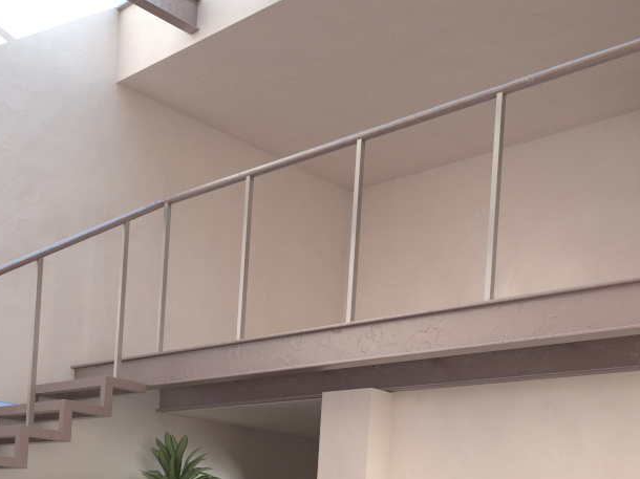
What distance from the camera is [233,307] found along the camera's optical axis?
7.84 meters

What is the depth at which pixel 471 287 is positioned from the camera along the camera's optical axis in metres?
7.70

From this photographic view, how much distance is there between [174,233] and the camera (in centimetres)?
758

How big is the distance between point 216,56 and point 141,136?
3.10 ft

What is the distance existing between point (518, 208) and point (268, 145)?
2.07 meters

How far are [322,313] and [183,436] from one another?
185 cm

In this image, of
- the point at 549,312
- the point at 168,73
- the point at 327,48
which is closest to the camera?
the point at 549,312

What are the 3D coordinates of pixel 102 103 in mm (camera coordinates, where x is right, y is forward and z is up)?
(-1487, 7384, 869)

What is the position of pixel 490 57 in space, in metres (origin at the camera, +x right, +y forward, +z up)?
(1.09, 6.62, 1.10)

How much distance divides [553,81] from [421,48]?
0.93m

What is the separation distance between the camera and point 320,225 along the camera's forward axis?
8.68 m

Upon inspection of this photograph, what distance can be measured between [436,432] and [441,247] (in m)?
3.01

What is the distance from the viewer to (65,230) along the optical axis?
6957 millimetres

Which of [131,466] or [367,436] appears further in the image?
[131,466]

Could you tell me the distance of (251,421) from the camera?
727 cm

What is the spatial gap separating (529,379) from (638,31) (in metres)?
2.42

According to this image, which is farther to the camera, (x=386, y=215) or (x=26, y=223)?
(x=386, y=215)

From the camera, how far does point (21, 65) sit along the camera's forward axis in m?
7.01

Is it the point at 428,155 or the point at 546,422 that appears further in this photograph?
the point at 428,155

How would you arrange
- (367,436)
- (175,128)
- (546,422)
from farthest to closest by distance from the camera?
(175,128) → (367,436) → (546,422)

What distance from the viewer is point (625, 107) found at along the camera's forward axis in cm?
704

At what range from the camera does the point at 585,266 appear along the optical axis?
22.9ft

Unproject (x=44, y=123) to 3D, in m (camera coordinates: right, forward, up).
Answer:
(-1.80, 7.03, 0.70)
